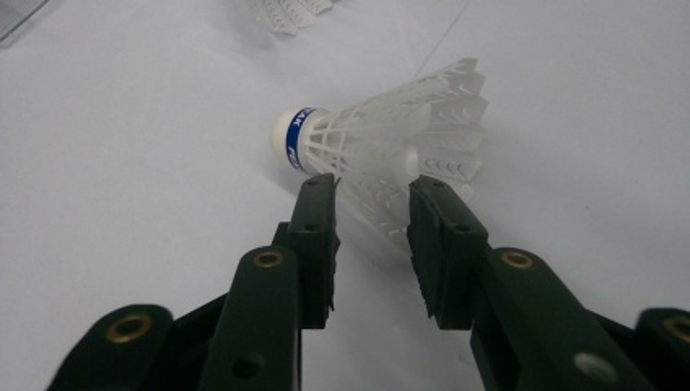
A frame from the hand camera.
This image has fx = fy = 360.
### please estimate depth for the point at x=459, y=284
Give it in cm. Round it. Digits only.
8

